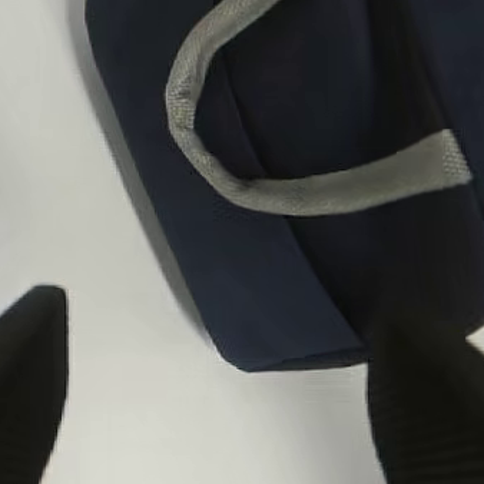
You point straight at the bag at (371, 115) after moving 0.052 m to the right and 0.003 m up.
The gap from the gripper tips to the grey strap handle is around 0.135 m.
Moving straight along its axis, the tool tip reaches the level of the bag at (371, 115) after 0.137 m.
